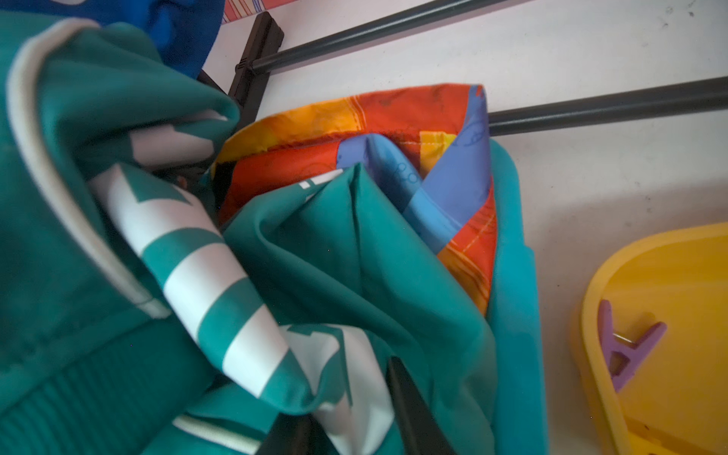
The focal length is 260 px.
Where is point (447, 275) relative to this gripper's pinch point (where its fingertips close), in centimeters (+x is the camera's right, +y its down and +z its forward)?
(3.9, -3.2, 1.1)

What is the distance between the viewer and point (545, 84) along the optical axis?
243 millimetres

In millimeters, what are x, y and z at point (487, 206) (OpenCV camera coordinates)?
(60, -9, 112)

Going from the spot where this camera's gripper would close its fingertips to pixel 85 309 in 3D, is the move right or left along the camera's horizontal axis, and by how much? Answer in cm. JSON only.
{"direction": "left", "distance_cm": 6.3}

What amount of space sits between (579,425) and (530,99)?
0.811 feet

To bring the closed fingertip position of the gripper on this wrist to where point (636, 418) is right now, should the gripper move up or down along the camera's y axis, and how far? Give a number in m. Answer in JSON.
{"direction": "down", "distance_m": 0.053}

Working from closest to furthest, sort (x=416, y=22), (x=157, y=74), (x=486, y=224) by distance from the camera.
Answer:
(x=157, y=74)
(x=486, y=224)
(x=416, y=22)

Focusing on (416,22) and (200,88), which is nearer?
(200,88)

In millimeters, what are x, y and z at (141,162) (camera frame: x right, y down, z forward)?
(-67, -20, 82)

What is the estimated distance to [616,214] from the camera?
188 millimetres

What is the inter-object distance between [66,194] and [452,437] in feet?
0.413

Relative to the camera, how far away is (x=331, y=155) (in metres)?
0.137

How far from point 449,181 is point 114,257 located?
0.117 m

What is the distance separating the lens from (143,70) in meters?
0.087

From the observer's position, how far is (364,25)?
0.326m

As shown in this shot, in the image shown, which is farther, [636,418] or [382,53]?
[382,53]

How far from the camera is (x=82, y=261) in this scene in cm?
6.0

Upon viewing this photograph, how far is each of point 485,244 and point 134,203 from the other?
0.126m

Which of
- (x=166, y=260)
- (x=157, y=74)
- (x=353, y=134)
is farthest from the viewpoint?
(x=353, y=134)

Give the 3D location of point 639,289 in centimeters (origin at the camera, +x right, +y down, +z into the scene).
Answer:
(18.3, 3.7, 16.2)

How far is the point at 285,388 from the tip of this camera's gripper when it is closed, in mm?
40

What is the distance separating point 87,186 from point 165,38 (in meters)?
0.283

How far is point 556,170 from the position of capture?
213mm

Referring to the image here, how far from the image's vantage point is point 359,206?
4.87 inches

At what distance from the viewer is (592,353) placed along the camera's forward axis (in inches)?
4.63

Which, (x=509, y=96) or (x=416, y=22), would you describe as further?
(x=416, y=22)

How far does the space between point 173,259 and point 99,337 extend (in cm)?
2.3
